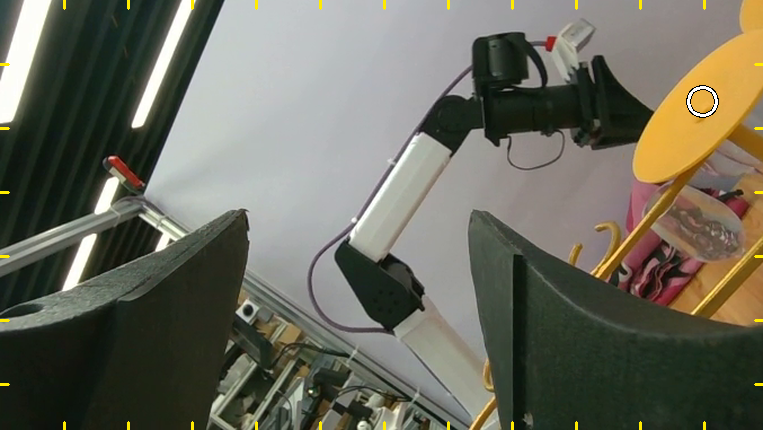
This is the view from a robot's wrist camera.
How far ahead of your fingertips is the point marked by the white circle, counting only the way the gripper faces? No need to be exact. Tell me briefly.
The point marked by the white circle: 7 cm.
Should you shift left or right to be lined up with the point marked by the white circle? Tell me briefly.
Right.
